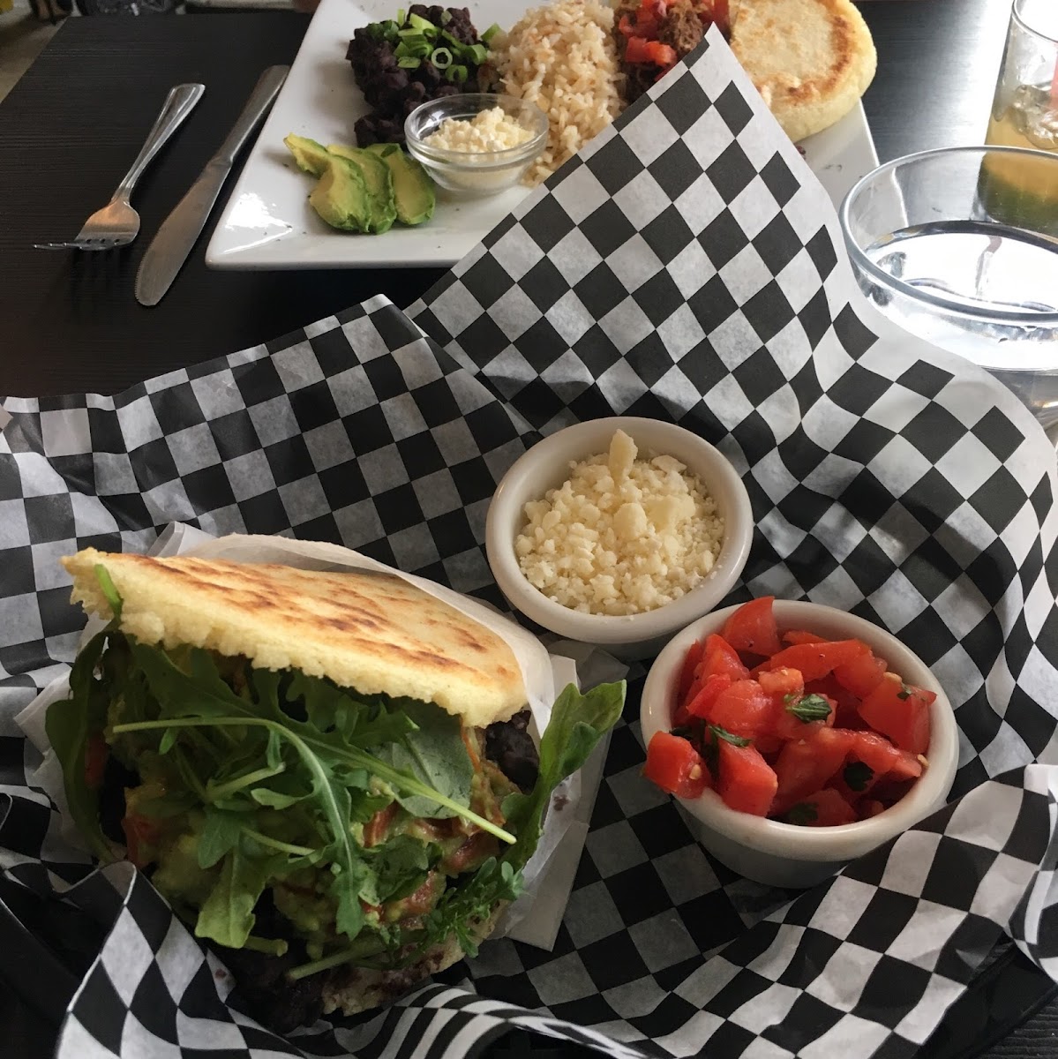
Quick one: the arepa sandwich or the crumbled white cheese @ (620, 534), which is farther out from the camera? crumbled white cheese
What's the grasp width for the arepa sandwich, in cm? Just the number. 11
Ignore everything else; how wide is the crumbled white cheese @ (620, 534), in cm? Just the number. 6
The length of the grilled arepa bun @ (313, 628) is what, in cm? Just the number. 11
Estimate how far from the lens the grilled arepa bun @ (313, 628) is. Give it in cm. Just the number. 36
